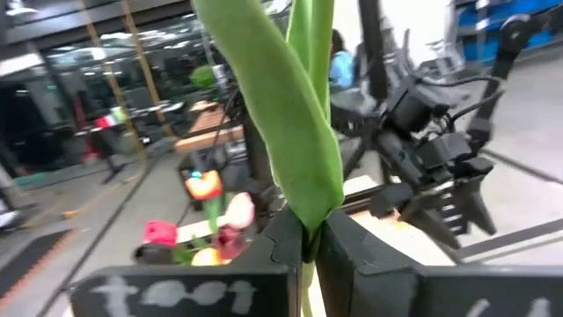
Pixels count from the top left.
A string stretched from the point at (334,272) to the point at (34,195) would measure 5.4 m.
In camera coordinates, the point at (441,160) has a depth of 0.4 m.
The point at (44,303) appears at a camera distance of 2.0 m.
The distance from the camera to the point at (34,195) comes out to 4.1 m.
